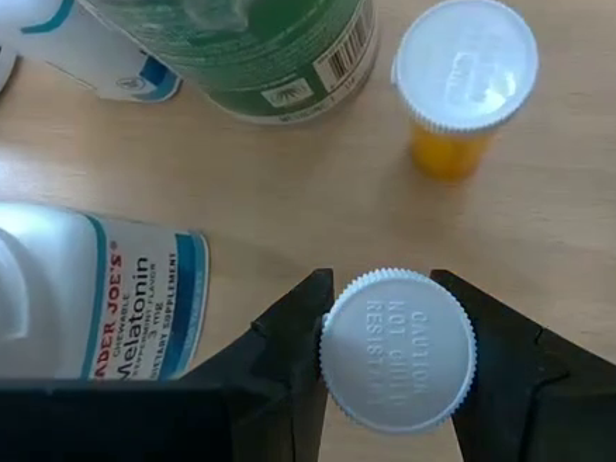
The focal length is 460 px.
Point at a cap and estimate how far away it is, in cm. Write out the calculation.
Position in the image: (395, 340)
Opposite edges: (397, 270), (397, 433)
Apparent span = 433 - 270 = 163 px
True span ≈ 2.6 cm
Depth = focal length · true span / apparent span = 460 · 2.6 / 163 = 7.3 cm
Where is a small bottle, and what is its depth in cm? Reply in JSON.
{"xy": [49, 292], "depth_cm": 8.8}
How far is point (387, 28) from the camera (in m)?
0.152
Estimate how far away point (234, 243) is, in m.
0.153
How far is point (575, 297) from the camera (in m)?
0.134
